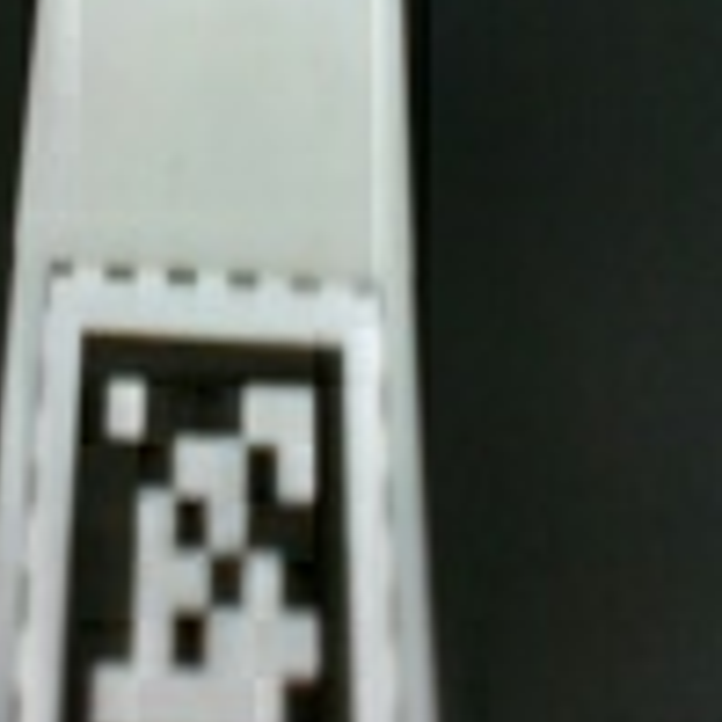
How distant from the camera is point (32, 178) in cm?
8.8

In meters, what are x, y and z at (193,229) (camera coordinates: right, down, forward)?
(-0.013, -0.006, 0.088)

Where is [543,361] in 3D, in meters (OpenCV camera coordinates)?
(0.019, 0.000, 0.124)

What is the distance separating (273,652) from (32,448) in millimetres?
19

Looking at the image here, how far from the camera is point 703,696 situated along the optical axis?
0.376 feet

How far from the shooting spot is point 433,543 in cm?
11.6

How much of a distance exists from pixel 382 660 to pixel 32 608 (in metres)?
0.026

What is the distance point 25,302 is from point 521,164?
66 millimetres

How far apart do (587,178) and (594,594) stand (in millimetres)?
28

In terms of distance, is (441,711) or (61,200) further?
(441,711)

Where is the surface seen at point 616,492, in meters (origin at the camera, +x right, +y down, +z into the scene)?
(0.025, 0.007, 0.120)

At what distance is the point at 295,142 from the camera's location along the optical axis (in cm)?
9.3

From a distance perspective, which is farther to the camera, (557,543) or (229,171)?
(557,543)

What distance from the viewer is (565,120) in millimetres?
133

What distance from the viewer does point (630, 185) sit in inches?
5.19

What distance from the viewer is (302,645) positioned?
0.276ft

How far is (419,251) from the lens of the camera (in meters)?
0.126

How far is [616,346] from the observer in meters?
0.125

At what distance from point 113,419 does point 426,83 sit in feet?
0.209

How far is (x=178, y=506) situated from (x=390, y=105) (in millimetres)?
28

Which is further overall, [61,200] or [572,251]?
[572,251]
